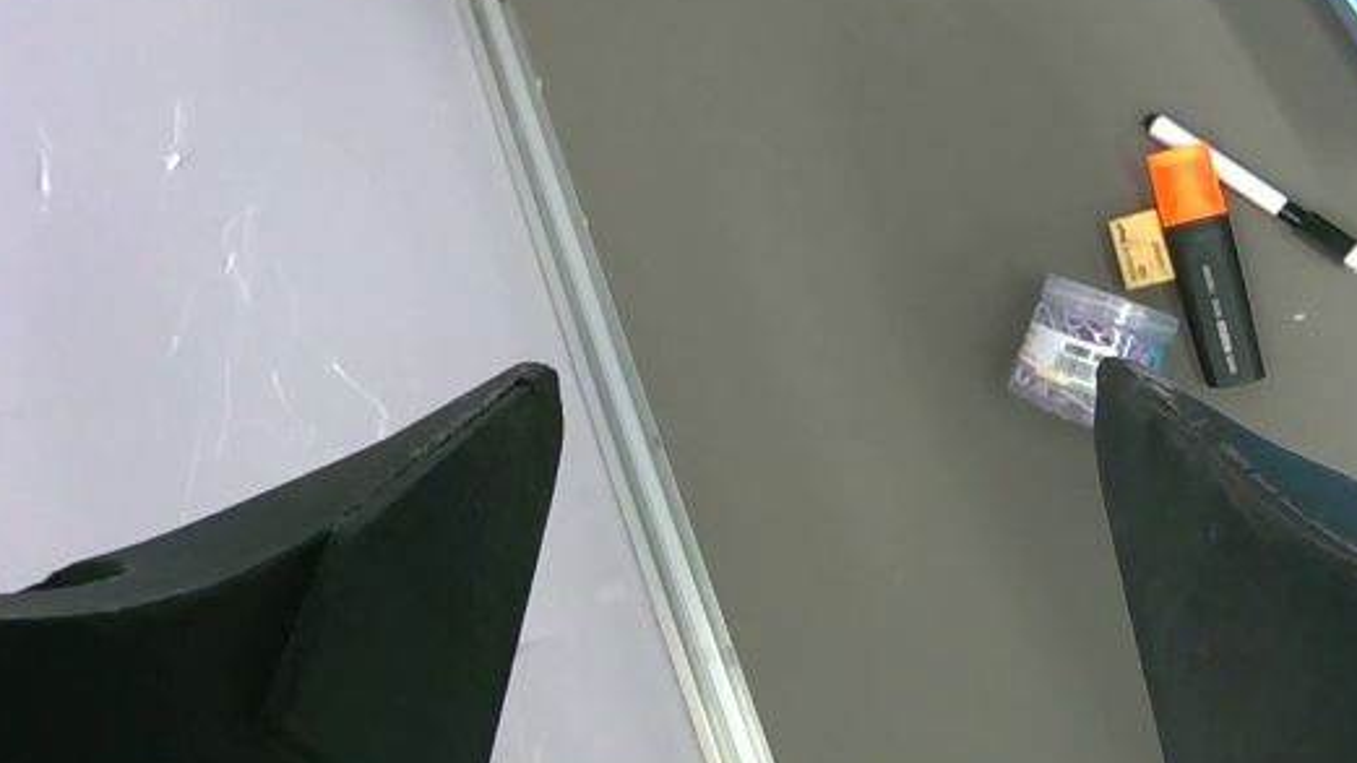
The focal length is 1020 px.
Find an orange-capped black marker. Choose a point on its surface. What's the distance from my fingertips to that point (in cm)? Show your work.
Where the fingertips would meet: pixel (822, 385), depth ≈ 14.9 cm
Orange-capped black marker: pixel (1194, 207), depth ≈ 43.7 cm
Ahead = object depth - fingertip depth = 43.7 - 14.9 = 28.8 cm
Right of the fingertips ≈ 16.2 cm
Down from the fingertips ≈ -4.0 cm
Total distance = √(ahead² + right² + down²) = √(28.8² + 16.2² + (-4.0)²) = 33.3 cm
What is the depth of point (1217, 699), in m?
0.100
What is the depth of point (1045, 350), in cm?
42.7
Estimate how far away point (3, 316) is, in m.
0.358
